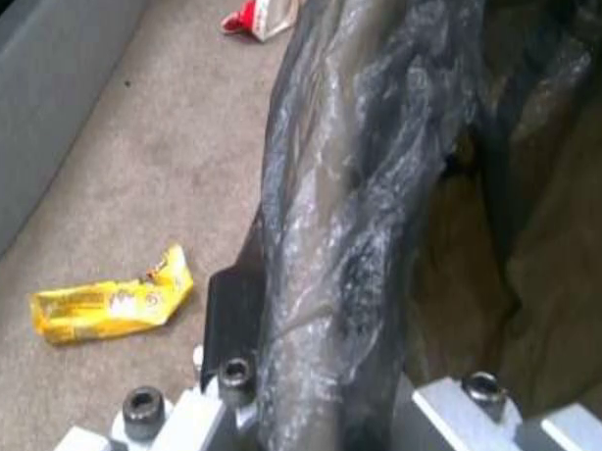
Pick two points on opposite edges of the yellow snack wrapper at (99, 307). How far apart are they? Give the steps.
True size ≈ 18.5 cm
Edges: (36, 330), (192, 276)
Size in the image = sqrt((192 - 36)^2 + (330 - 276)^2) = 165 px
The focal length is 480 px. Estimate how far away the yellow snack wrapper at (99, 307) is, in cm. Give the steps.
Distance from the camera = focal length * true size / size in the image = 480 * 18.5 / 165 = 53.8 cm
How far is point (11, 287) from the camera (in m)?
0.632
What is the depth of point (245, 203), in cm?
68.1
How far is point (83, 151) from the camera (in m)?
0.769
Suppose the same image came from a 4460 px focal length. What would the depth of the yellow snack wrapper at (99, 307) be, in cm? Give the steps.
Distance from the camera = focal length * true size / size in the image = 4460 * 18.5 / 165 = 500.1 cm
